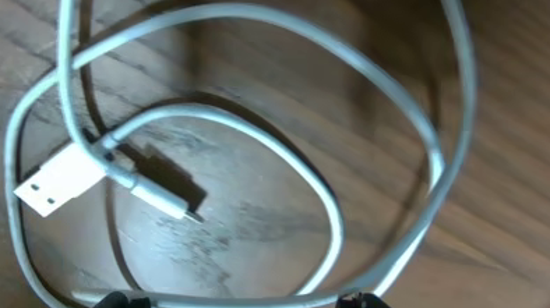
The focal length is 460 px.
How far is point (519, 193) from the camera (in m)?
0.139
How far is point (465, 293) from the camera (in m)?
0.159
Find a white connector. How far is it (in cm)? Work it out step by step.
Pixel: (70, 173)
Opposite edges: (45, 163), (71, 198)
Apparent size = √((71 - 45)² + (198 - 163)²) = 44 px
Physical size ≈ 1.2 cm
Distance = focal length × physical size / apparent size = 460 × 1.2 / 44 = 12.5 cm
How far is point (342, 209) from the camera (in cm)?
14.0
